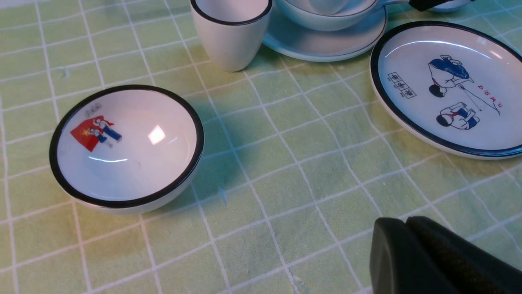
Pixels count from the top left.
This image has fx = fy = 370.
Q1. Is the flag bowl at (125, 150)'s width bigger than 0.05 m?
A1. Yes

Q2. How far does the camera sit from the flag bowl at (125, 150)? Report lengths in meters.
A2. Approximately 0.321 m

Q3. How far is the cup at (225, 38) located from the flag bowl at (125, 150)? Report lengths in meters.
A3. Approximately 0.134 m

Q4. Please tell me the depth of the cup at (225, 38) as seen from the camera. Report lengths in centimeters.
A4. Approximately 33.7 cm

